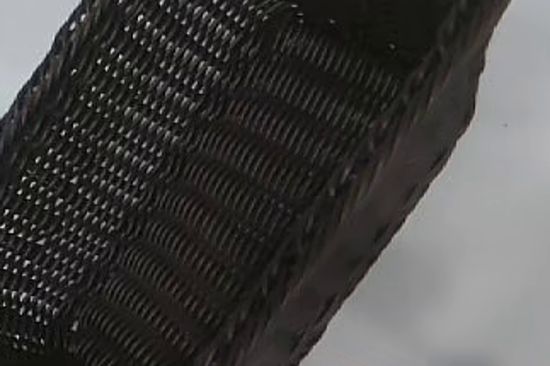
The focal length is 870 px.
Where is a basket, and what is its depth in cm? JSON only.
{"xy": [247, 104], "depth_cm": 45.3}
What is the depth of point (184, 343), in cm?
43.5
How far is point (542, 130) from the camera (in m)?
0.39
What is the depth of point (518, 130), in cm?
39.6
